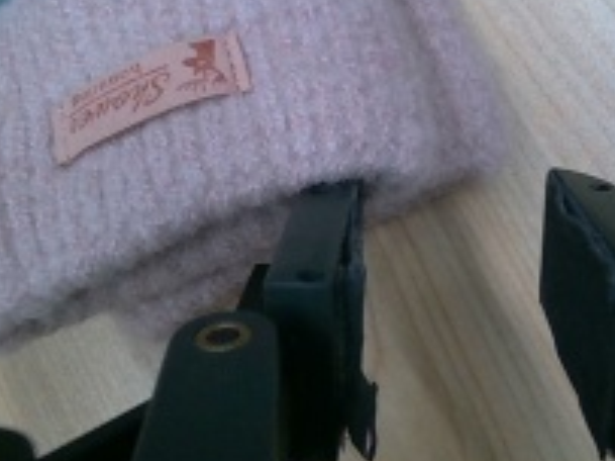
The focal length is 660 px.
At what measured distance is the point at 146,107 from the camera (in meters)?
0.11

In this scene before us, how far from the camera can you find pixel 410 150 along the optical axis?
0.09 m

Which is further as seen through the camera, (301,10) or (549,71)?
(549,71)

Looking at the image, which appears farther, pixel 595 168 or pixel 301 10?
pixel 595 168

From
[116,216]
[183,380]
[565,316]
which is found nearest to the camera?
[183,380]

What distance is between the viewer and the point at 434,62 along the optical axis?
0.11m

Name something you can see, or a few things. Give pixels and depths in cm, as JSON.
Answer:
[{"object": "pink cuff", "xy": [180, 180], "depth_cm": 9.8}]

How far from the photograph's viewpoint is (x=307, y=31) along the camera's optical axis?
10.4 centimetres

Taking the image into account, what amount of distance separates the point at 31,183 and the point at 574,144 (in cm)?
10.0

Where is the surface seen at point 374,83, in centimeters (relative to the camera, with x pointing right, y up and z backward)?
(1.0, 2.1, -9.4)

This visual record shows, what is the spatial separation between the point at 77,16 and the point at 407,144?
69 mm

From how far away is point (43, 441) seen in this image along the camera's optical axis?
0.14 meters

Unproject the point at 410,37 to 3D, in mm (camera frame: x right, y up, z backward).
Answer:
(17, 32, -106)

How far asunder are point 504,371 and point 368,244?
3.6cm

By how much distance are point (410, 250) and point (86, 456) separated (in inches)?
3.04

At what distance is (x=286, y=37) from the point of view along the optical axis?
113 mm

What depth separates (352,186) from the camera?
9.2 centimetres

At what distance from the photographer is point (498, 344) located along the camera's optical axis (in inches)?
4.91
